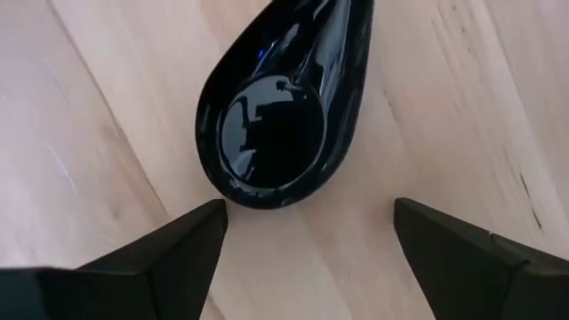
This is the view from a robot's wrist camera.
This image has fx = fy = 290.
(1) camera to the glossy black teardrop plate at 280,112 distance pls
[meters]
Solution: Roughly 0.096 m.
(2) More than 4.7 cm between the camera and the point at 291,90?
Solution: Yep.
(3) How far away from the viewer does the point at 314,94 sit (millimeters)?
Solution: Roughly 95 mm.
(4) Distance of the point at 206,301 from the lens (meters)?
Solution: Roughly 0.116 m.
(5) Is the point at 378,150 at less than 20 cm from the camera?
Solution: Yep.
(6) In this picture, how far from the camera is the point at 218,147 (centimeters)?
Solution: Roughly 9.7 cm.
